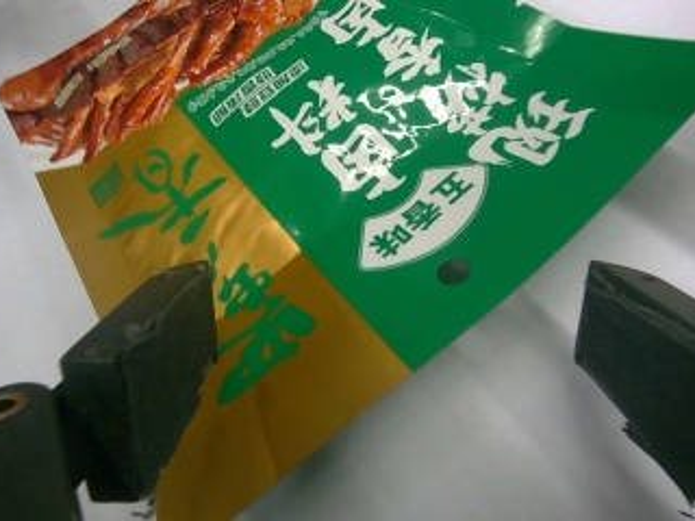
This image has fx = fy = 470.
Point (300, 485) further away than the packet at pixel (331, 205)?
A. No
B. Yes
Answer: A
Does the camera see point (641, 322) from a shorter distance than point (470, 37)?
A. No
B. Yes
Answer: B
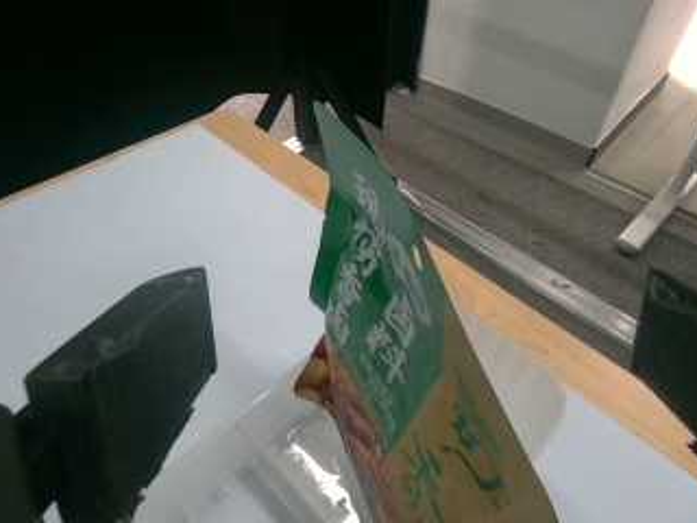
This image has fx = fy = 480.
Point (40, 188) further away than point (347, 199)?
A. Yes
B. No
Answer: A
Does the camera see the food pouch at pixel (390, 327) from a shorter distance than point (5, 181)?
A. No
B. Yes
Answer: B
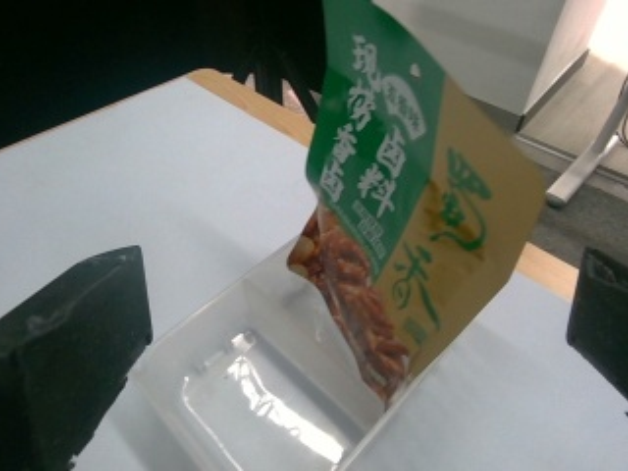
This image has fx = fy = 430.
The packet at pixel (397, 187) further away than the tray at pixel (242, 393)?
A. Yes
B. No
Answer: B
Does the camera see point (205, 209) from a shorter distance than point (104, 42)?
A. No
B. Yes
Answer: B
